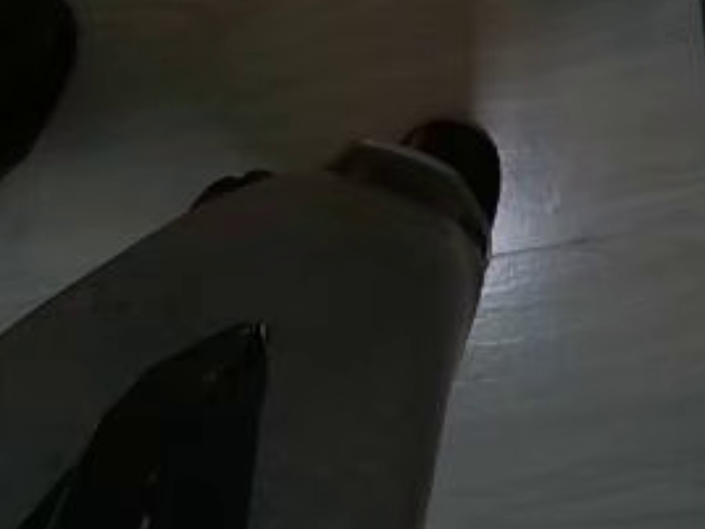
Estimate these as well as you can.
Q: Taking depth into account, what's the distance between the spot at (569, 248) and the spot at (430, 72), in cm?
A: The spot at (569, 248) and the spot at (430, 72) sit about 13.2 centimeters from each other.
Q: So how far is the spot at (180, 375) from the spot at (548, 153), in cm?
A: The spot at (180, 375) and the spot at (548, 153) are 52.3 centimeters apart.
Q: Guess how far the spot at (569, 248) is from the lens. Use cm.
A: The distance between the lens and the spot at (569, 248) is 61.6 centimeters.
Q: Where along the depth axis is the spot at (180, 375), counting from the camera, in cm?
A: The estimated depth of the spot at (180, 375) from the camera is 10.2 centimeters.
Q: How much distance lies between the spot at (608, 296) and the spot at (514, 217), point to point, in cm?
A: The distance from the spot at (608, 296) to the spot at (514, 217) is 7.4 centimeters.
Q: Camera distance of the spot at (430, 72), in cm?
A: In camera coordinates, the spot at (430, 72) has a depth of 60.1 centimeters.
